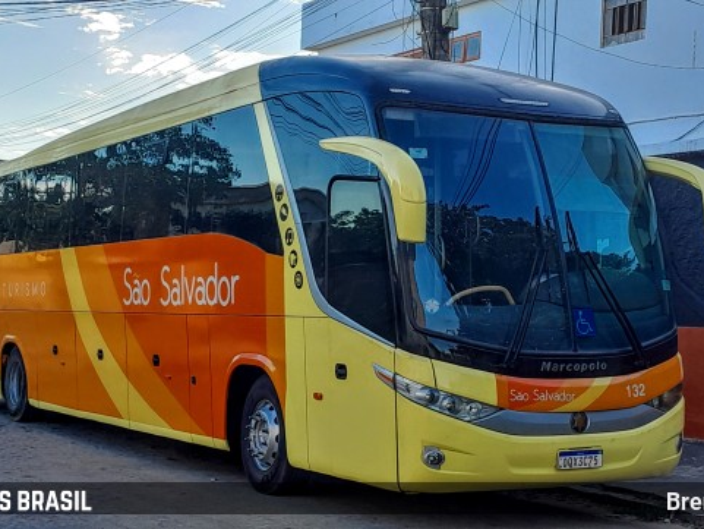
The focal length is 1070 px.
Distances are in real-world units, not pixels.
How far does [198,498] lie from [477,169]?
3.40 m

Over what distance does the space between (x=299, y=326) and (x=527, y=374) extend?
184 cm

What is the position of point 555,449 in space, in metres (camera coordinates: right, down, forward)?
(1.31, 1.19, 6.92)

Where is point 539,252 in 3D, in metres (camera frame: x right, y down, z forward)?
(1.27, -0.08, 7.25)

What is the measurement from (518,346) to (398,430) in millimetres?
949

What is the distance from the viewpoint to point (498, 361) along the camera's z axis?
688 centimetres

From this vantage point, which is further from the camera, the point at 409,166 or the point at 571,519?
the point at 571,519

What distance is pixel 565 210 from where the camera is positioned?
745cm

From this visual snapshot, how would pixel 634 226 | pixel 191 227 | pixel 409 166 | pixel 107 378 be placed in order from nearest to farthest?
pixel 409 166 < pixel 634 226 < pixel 191 227 < pixel 107 378

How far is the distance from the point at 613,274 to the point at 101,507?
161 inches

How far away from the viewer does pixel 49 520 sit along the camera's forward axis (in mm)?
7489

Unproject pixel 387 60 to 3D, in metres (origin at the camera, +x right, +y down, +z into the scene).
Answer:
(0.27, -1.54, 8.11)

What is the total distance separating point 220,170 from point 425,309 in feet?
9.89

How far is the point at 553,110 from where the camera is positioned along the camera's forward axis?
25.9 feet

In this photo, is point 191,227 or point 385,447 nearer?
point 385,447

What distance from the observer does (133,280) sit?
1064cm

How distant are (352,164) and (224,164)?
6.50 ft

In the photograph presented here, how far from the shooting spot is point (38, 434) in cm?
1251

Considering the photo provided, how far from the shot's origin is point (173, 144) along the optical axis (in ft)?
33.3

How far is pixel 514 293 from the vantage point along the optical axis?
7.08m

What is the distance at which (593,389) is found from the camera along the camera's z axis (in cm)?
708

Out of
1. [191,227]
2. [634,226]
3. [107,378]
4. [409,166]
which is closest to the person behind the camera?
[409,166]

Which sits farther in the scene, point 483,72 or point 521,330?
point 483,72
